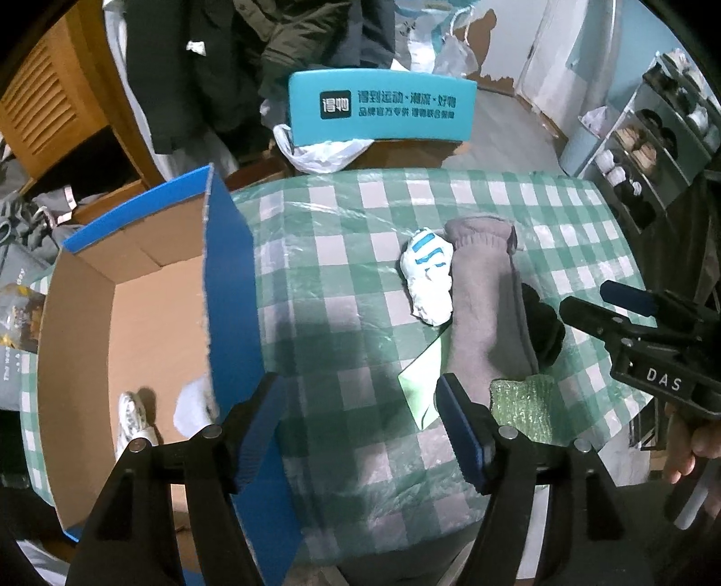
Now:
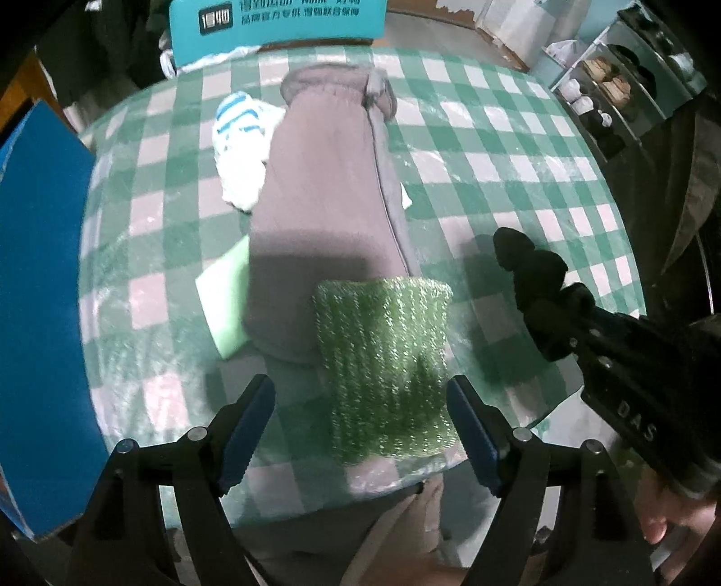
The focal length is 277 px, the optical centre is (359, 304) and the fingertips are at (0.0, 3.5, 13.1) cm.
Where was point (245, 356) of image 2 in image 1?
[434, 427]
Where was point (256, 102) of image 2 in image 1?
[440, 240]
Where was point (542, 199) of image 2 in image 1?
[597, 300]
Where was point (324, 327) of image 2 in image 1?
[497, 407]
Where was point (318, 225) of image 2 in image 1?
[495, 344]
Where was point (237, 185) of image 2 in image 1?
[431, 308]
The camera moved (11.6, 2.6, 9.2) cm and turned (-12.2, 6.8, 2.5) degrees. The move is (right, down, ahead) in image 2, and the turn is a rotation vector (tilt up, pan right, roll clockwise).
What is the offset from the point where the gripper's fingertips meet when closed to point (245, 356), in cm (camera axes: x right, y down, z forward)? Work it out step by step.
Same point in image 1: (434, 427)
Lens distortion: too large to triangulate
Depth ~ 16.0 cm
Right of the camera ~ -7.1 cm
Down from the camera ~ 3.3 cm
From the fingertips = (right, down, depth) - fingertips = (-7.1, 3.3, 16.0) - (0.0, 3.5, 13.1) = (-7.1, -0.2, 2.9) cm
Between the fingers? no
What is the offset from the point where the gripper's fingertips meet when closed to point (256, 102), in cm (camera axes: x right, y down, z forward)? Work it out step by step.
Same point in image 1: (440, 240)
Lens distortion: too large to triangulate
Depth ~ 15.1 cm
Right of the camera ~ -7.4 cm
Down from the camera ~ -14.6 cm
From the fingertips = (right, down, depth) - fingertips = (-7.4, -14.6, 15.1) - (0.0, 3.5, 13.1) = (-7.4, -18.1, 2.0) cm
Between the fingers? no
